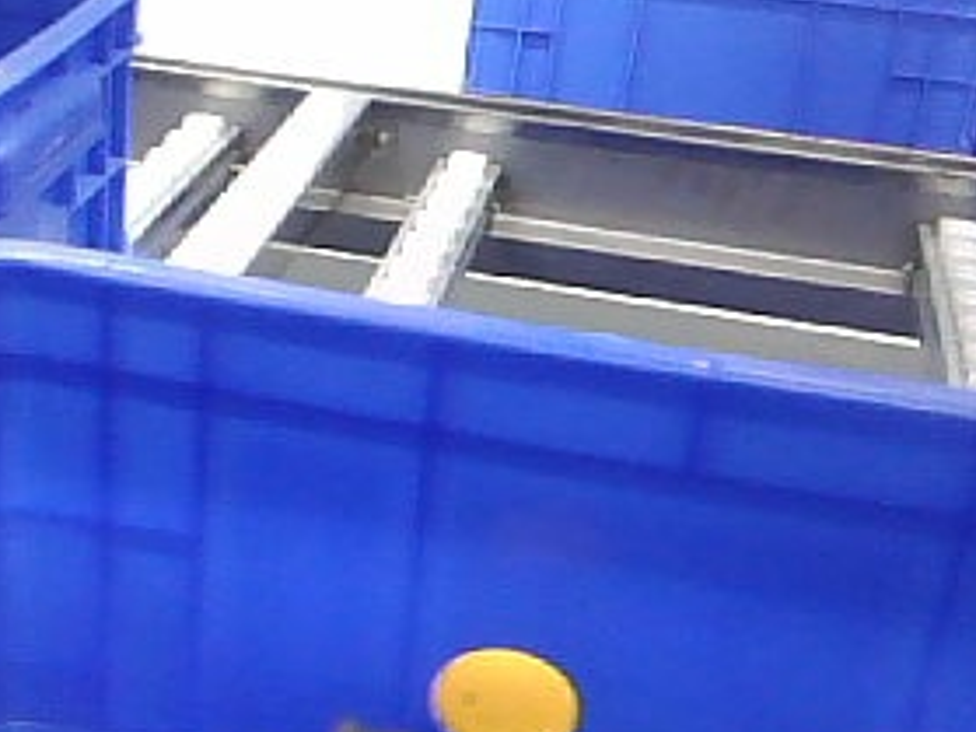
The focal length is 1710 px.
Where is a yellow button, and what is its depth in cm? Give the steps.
Location: (505, 705)
Endpoints: (432, 703), (578, 703)
Apparent size = 578 - 432 = 146 px
True size: about 3.6 cm
Distance = focal length * true size / apparent size = 1710 * 3.6 / 146 = 42.2 cm
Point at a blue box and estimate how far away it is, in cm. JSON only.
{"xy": [582, 22], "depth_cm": 113.7}
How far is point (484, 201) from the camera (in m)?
0.913
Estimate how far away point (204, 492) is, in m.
0.463
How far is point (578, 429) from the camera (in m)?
0.427
